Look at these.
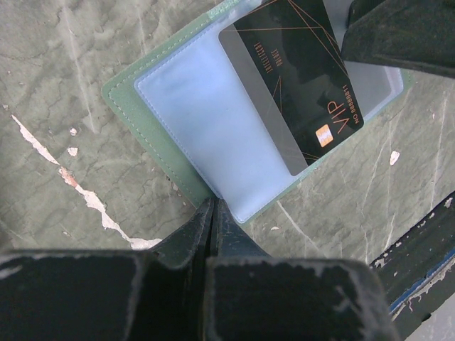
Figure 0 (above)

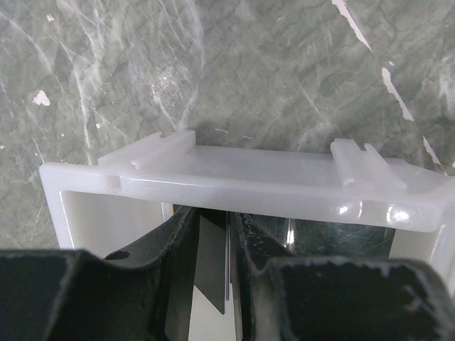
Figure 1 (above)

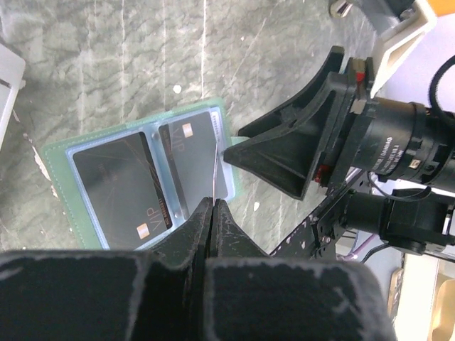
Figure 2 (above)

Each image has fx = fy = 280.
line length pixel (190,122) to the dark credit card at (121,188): 7.9 cm
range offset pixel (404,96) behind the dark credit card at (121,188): 37.5 cm
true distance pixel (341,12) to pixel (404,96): 30.5 cm
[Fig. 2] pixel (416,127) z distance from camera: 18.8 cm
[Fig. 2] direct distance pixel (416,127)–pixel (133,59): 20.9 cm
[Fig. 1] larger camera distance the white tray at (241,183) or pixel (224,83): pixel (224,83)
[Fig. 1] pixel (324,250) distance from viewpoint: 17.2 cm
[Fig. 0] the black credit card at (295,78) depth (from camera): 13.9 cm
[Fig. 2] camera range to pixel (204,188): 25.8 cm
